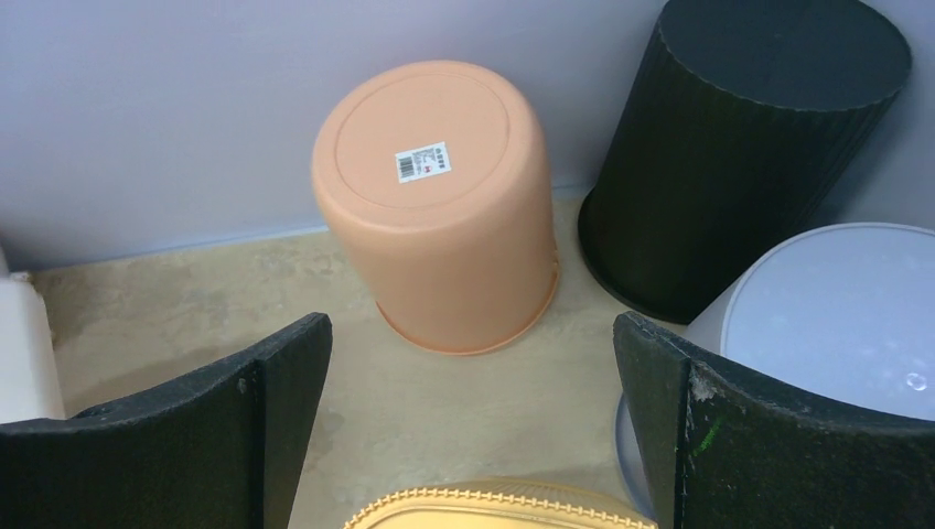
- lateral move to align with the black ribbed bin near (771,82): Right 21 centimetres
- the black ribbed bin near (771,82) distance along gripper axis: 23 centimetres
